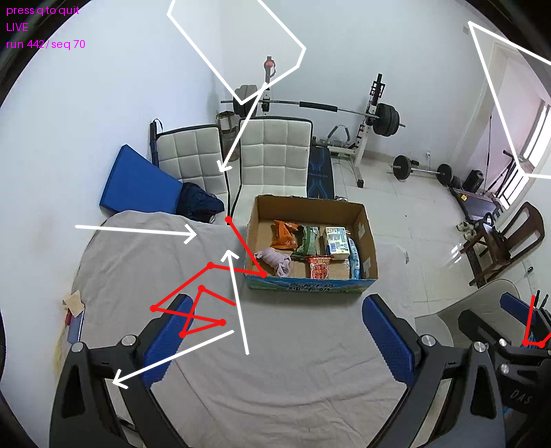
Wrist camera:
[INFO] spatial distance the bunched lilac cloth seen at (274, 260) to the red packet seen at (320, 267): 13 cm
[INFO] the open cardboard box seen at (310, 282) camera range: 48 cm
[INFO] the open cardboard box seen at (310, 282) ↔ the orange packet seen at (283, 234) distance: 18 cm
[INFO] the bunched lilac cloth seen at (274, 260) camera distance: 56 cm
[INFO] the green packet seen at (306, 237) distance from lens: 60 cm
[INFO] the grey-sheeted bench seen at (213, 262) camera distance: 60 cm
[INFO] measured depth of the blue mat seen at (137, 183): 78 cm
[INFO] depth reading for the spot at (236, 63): 153 cm
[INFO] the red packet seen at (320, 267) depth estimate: 56 cm
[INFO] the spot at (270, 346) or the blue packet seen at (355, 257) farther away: The blue packet seen at (355, 257)
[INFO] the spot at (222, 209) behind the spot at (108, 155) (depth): 49 cm
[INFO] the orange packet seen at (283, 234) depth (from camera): 60 cm
